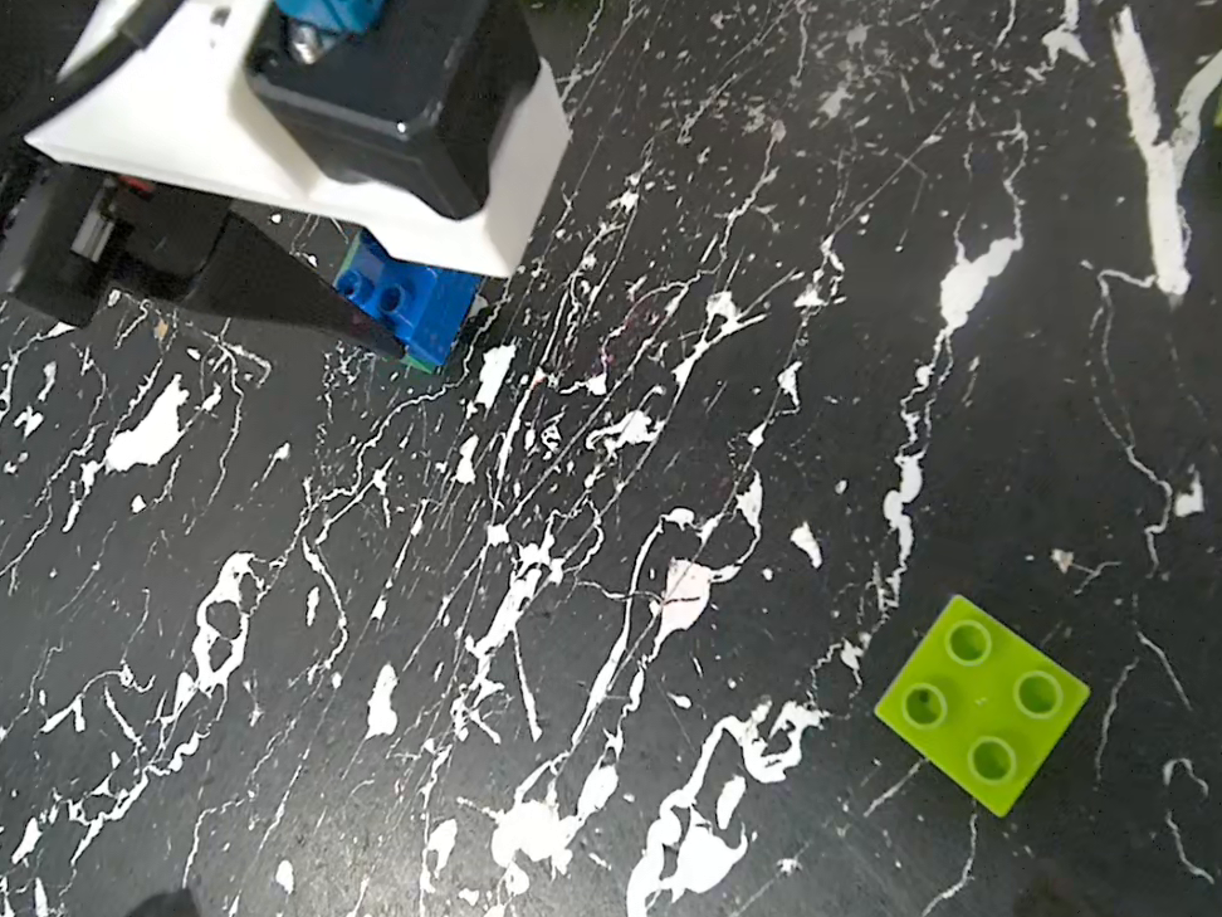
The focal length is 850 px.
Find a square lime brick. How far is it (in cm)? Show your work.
Position in the image: (982, 705)
Edge pixels: (937, 765), (1025, 641)
Size in pixels = √((1025 − 937)² + (765 − 641)²) = 152 px
Physical size ≈ 3.1 cm
Depth = focal length × physical size / size in pixels = 850 × 3.1 / 152 = 17.3 cm
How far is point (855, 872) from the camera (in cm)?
20.0
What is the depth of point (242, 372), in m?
0.313
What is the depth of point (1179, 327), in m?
0.207
